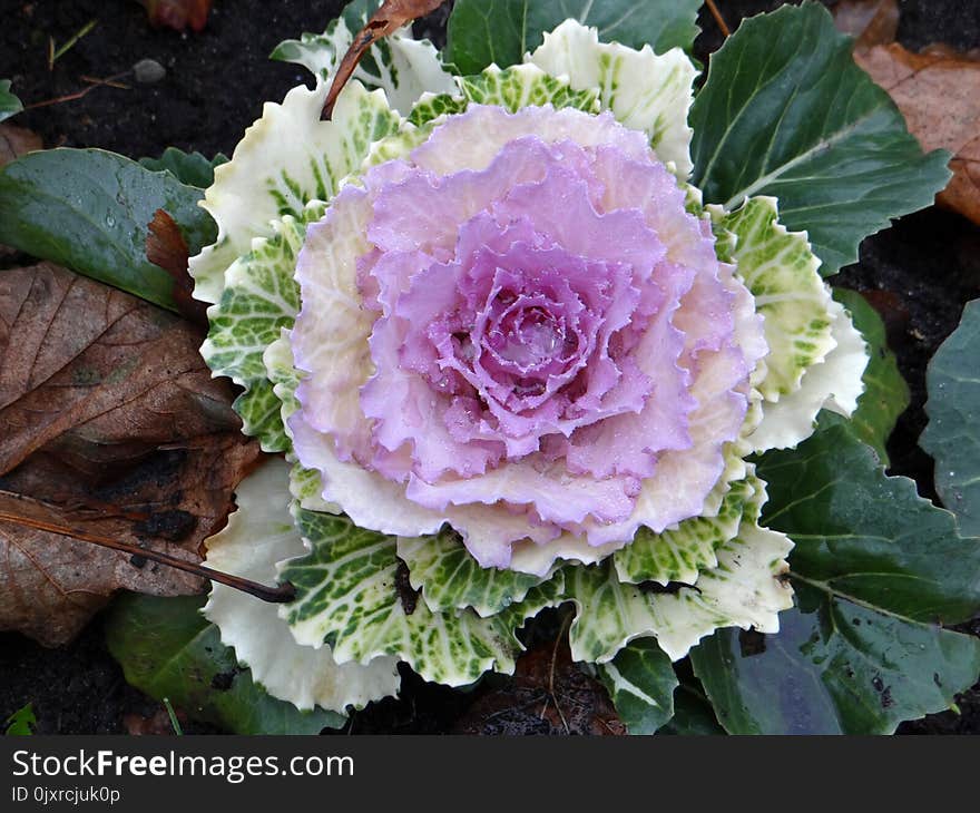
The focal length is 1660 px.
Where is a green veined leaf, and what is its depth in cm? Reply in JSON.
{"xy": [197, 667], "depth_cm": 73.8}
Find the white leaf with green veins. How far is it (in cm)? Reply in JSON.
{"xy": [380, 610], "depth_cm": 65.9}
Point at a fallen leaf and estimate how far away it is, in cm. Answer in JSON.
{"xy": [545, 701], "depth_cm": 76.7}
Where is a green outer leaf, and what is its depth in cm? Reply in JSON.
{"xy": [258, 324], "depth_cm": 64.8}
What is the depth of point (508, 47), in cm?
72.6
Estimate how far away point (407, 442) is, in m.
0.61
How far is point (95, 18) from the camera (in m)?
0.92
